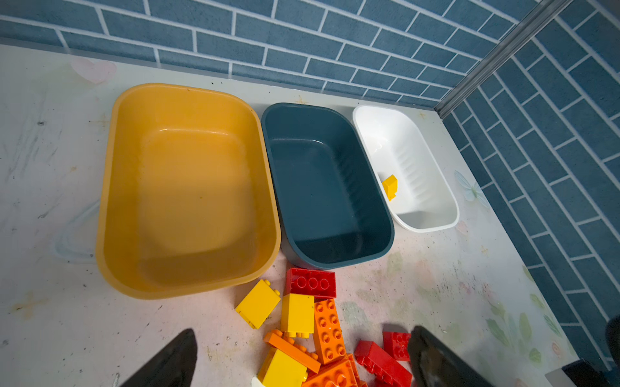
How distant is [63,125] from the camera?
0.27 metres

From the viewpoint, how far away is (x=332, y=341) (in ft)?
0.89

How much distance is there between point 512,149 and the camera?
1.842 feet

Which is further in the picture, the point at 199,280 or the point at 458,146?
the point at 458,146

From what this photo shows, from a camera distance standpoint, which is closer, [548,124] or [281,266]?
[281,266]

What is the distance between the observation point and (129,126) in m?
0.27

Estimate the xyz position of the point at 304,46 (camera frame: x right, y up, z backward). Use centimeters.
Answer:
(0.4, 31.0, -44.1)

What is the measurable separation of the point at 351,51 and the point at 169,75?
14.58 inches

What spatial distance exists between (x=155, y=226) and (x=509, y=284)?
2.189 ft

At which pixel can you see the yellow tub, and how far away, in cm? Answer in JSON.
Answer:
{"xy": [114, 187], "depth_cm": 21.5}

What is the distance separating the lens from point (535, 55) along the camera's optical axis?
515mm

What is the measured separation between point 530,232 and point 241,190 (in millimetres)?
704

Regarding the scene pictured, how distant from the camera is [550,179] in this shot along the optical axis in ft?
1.67

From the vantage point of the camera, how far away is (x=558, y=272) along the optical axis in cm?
50.7

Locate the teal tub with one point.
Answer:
[268, 134]

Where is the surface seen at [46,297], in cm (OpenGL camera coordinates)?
(-24.6, -7.8, -20.8)

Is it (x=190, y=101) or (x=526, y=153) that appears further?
(x=526, y=153)

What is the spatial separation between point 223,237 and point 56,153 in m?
0.21

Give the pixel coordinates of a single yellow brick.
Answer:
(390, 185)

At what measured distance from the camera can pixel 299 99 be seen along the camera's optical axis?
1.492 feet

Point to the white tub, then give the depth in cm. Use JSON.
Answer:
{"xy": [436, 187], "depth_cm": 40.9}
